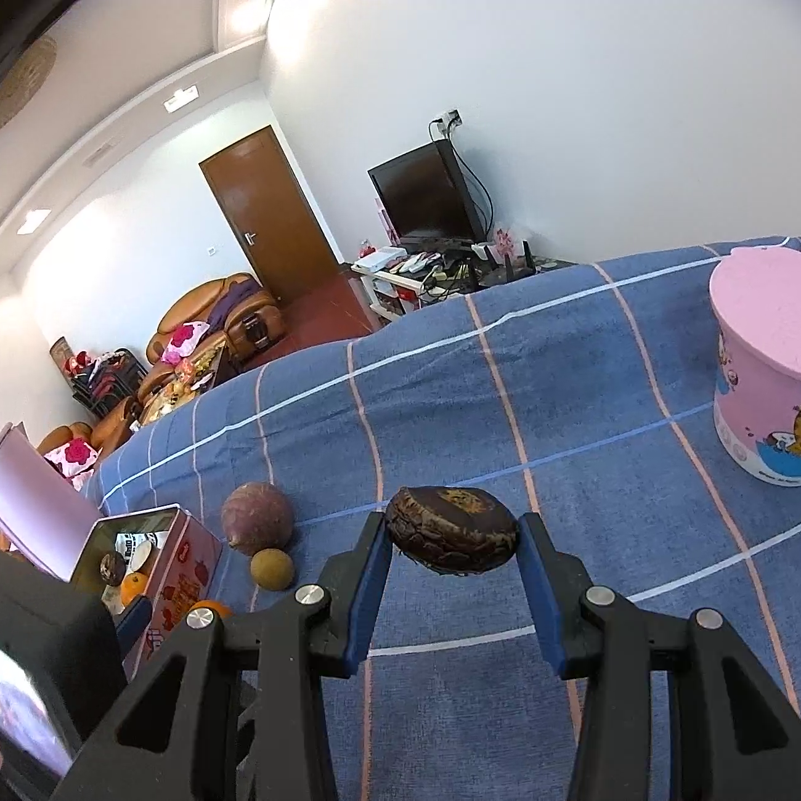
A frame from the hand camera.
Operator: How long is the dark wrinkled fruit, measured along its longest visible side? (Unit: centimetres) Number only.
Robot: 3.8
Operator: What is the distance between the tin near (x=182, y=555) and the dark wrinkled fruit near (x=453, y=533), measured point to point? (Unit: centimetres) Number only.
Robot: 22.4
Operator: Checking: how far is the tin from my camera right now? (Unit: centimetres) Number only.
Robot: 20.5
